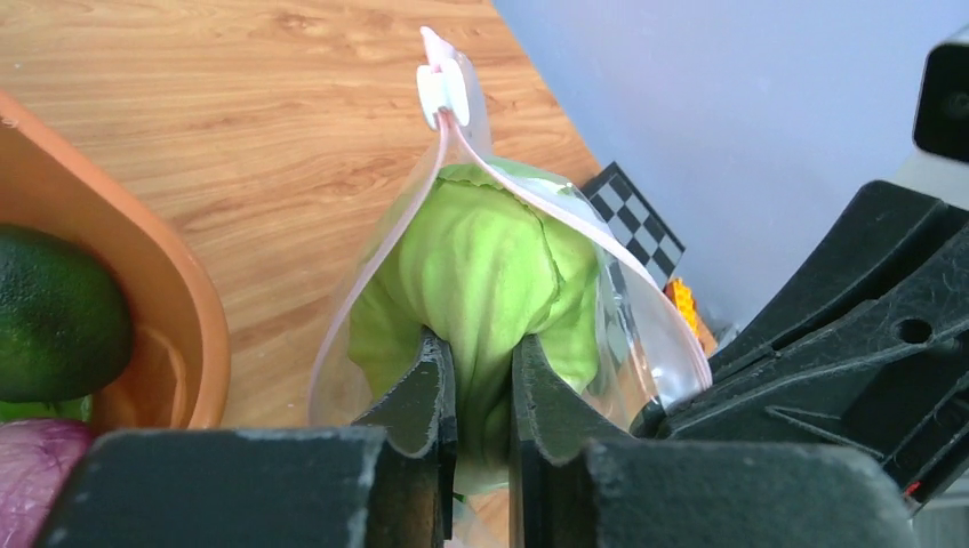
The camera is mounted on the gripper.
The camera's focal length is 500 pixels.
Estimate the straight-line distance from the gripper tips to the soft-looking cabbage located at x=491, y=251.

About 0.039 metres from the soft-looking cabbage located at x=491, y=251.

